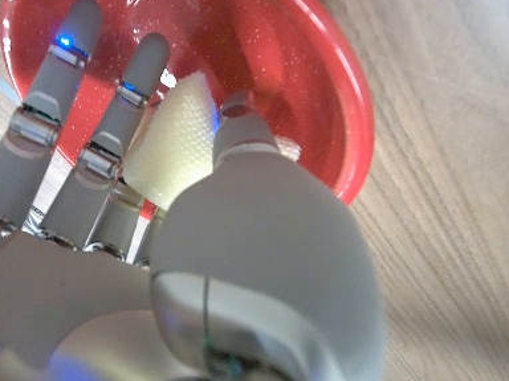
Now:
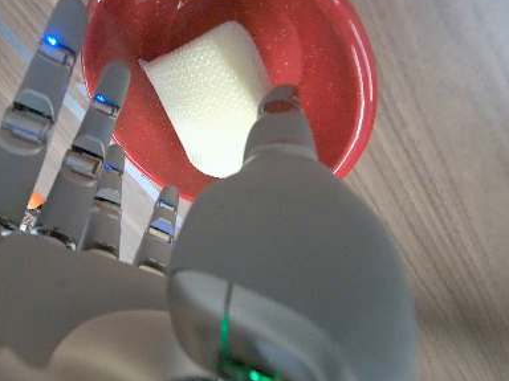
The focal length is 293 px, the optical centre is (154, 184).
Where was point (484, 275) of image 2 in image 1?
[499, 295]
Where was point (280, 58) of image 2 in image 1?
[255, 63]
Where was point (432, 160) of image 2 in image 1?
[444, 182]
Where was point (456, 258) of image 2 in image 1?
[468, 277]
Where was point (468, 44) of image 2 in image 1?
[497, 52]
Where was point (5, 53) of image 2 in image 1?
out of view
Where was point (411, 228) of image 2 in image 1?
[417, 247]
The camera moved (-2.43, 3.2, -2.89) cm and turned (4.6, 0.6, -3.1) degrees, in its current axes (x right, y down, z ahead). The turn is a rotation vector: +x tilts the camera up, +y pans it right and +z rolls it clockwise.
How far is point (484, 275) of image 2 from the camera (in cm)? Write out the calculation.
Match in image 1: (499, 295)
Lens distortion: small, but non-square pixels can throw off triangulation
Estimated depth ≈ 21.6 cm
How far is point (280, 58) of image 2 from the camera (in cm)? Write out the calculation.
Match in image 1: (255, 63)
Lens distortion: small, but non-square pixels can throw off triangulation
Estimated depth ≈ 17.5 cm
